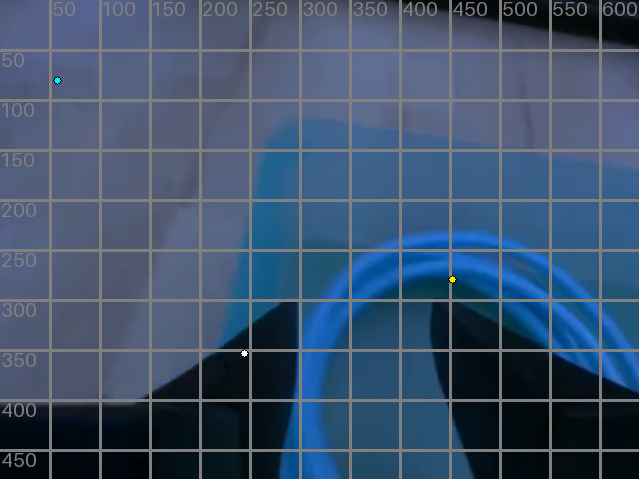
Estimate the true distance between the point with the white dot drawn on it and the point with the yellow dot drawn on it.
5.4in.
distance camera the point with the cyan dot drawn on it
9.7in.
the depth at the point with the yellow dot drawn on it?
7.5in.
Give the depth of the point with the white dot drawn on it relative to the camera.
2.9in.
